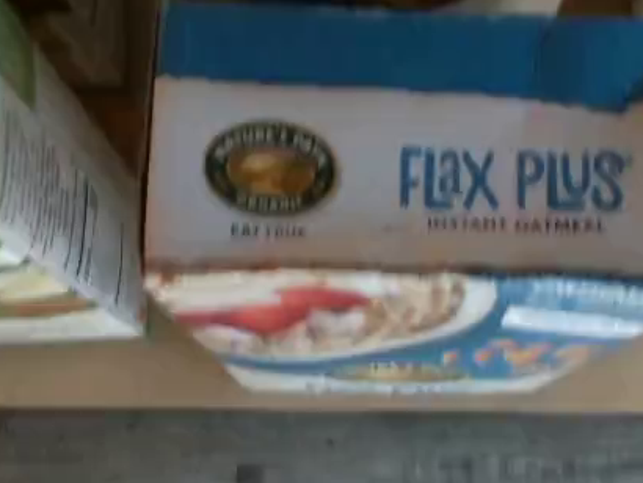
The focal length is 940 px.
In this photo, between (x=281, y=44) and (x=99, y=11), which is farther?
(x=99, y=11)

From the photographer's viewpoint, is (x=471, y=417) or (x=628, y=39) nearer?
(x=628, y=39)

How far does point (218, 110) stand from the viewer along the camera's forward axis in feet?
0.70

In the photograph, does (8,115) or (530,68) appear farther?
(8,115)

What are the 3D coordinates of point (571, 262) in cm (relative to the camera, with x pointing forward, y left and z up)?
(20.4, -5.5, -0.5)

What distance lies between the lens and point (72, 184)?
0.29 meters

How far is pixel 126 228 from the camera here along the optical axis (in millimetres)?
362

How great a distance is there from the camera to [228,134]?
214 millimetres

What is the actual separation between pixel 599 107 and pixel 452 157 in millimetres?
35

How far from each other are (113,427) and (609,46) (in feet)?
1.11

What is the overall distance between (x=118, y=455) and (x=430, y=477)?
15.6cm

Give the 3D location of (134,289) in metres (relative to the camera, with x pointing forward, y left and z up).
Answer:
(0.374, 0.073, -0.019)

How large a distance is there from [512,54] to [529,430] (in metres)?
0.29

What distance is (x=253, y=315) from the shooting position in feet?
0.80

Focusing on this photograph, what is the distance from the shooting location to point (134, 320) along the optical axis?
0.38 metres

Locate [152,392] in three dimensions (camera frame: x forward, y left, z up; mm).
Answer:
(400, 71, -64)

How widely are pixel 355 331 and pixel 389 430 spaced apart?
222 millimetres

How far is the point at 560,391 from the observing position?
1.300 ft

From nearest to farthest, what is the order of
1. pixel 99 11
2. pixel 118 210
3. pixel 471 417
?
1. pixel 118 210
2. pixel 99 11
3. pixel 471 417

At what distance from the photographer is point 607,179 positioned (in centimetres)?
21.0

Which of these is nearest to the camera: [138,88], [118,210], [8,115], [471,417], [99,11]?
[8,115]

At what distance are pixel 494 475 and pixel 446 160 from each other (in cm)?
29.0

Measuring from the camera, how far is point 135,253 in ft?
1.24
